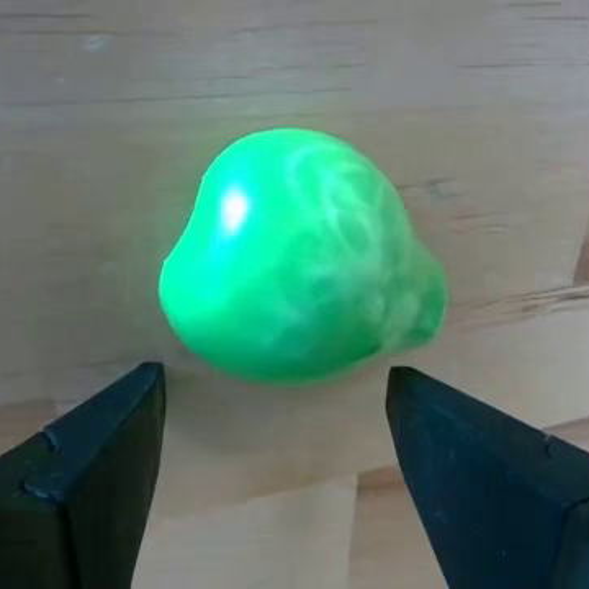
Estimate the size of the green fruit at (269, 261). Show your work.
True size ≈ 4.4 cm
Opposite edges: (161, 298), (406, 215)
Apparent size = √((406 - 161)² + (298 - 215)²) = 259 px
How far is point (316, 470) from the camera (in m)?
0.129
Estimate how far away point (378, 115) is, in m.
0.097
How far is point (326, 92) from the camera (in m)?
0.093
